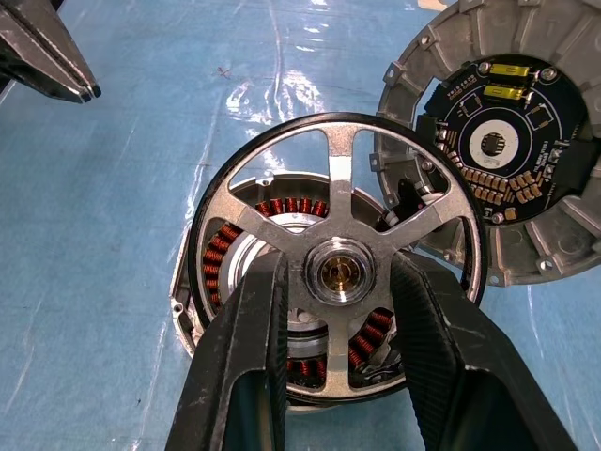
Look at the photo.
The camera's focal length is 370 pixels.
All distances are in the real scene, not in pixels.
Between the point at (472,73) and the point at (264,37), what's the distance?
Around 0.183 metres.

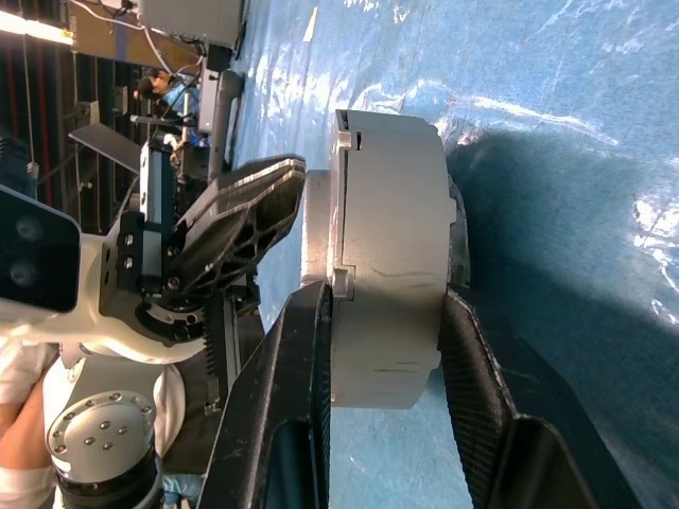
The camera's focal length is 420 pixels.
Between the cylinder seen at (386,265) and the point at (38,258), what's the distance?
Around 0.132 metres.

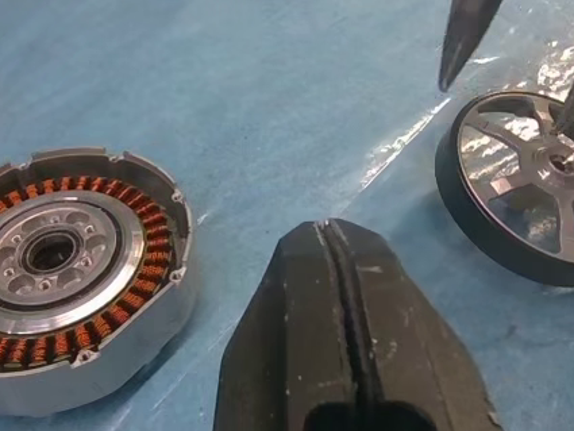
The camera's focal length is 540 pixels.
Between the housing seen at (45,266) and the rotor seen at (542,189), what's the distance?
Around 0.178 metres.

